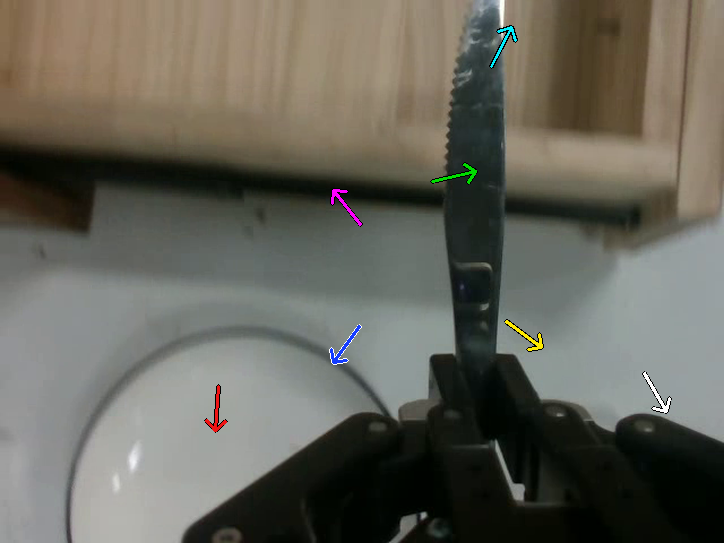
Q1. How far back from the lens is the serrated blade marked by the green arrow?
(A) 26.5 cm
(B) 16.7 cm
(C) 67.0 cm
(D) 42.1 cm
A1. B

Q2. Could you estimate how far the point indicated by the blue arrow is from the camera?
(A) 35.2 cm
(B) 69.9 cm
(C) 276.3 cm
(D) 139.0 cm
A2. A

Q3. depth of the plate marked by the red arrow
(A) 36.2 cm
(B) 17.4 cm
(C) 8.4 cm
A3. A

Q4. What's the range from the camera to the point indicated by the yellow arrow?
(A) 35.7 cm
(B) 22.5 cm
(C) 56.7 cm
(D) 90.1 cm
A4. A

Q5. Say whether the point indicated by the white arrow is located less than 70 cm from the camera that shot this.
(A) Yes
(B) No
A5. A

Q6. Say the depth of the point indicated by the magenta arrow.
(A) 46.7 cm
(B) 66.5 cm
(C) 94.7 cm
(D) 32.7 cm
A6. D

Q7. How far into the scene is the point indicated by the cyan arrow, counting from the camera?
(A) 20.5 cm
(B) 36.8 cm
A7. B

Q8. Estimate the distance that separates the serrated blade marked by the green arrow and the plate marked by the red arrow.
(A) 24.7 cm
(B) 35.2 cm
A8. A

